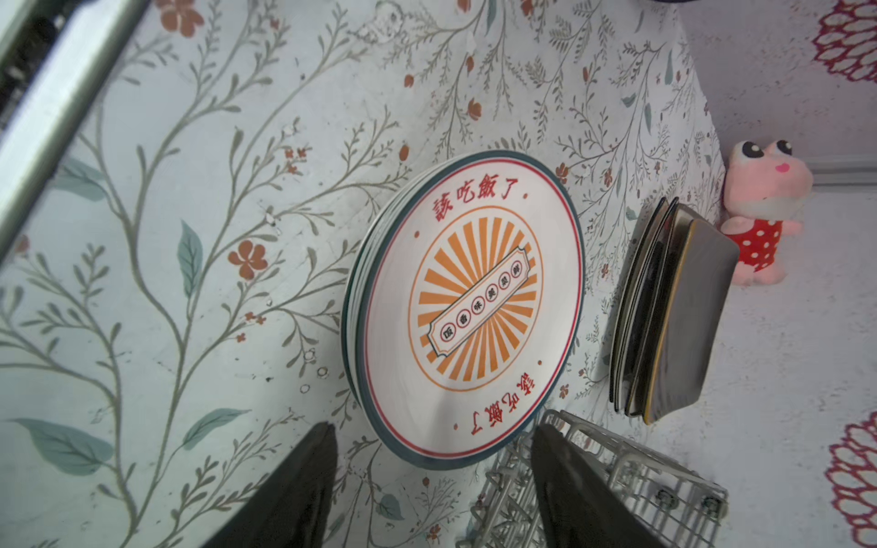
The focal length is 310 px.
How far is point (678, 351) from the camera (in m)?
0.335
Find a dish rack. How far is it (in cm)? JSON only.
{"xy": [677, 503], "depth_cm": 47.8}
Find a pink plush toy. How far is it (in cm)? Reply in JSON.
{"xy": [768, 179], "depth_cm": 44.3}
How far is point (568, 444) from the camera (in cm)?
8.1
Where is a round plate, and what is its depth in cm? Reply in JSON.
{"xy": [470, 305], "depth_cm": 19.0}
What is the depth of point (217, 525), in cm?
15.6
